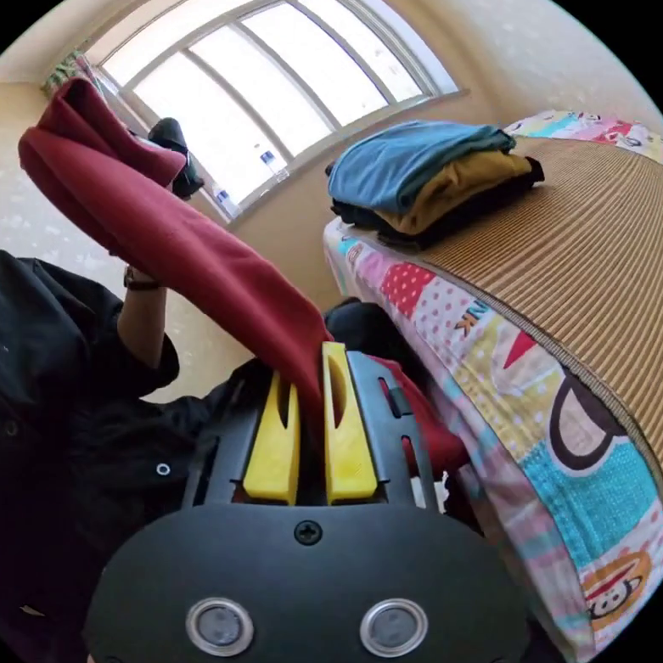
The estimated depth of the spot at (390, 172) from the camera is 45.9 cm.
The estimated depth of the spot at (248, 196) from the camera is 176.6 cm.
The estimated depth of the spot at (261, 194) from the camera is 171.4 cm.
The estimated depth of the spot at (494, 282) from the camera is 32.4 cm.
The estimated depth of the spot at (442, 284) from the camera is 39.9 cm.
